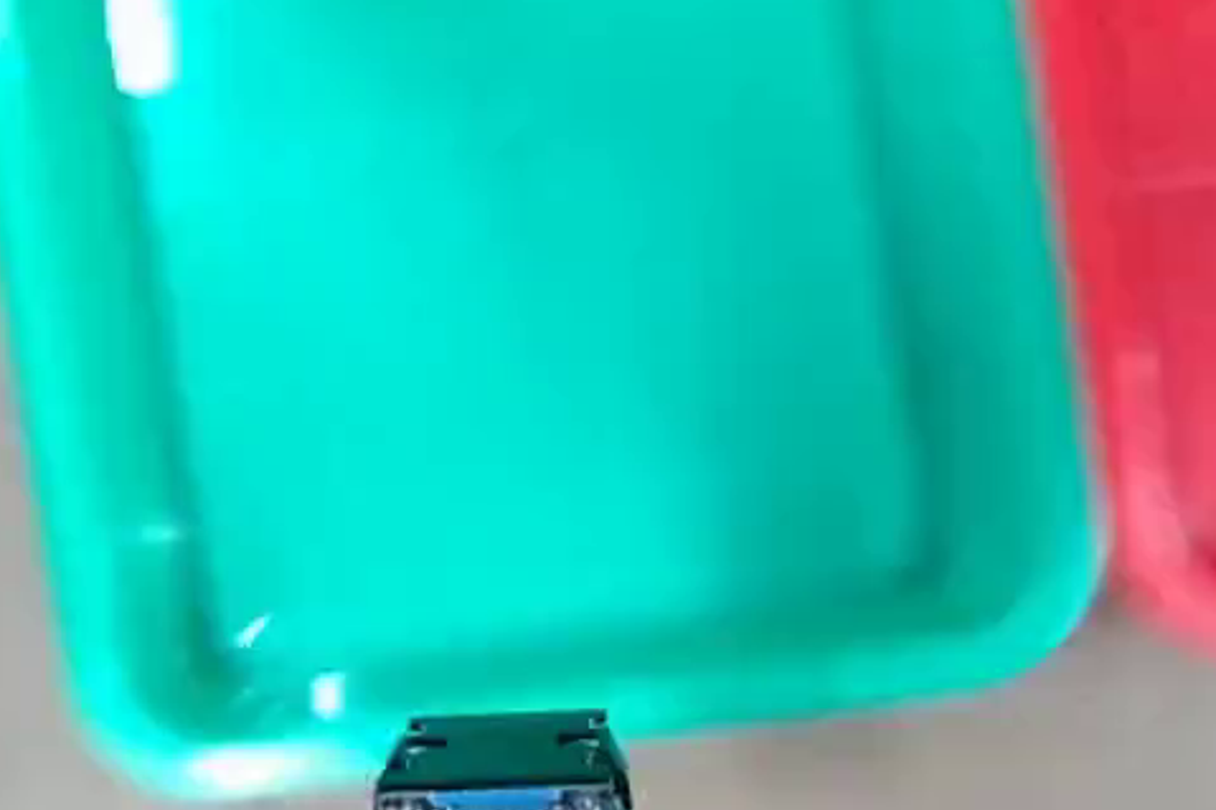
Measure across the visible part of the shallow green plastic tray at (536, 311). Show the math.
Actual size ≈ 26.5 cm
Edges: (18, 368), (1046, 220)
Size in pixels = √((1046 - 18)² + (368 - 220)²) = 1039 px
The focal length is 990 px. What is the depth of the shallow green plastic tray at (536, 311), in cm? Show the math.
Distance from the camera = focal length × actual size / size in pixels = 990 × 26.5 / 1039 = 25.3 cm
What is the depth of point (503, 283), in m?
0.274
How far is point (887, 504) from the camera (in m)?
0.265
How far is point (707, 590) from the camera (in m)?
0.270
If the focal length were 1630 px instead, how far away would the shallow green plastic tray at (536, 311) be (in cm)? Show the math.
Distance from the camera = focal length × actual size / size in pixels = 1630 × 26.5 / 1039 = 41.6 cm
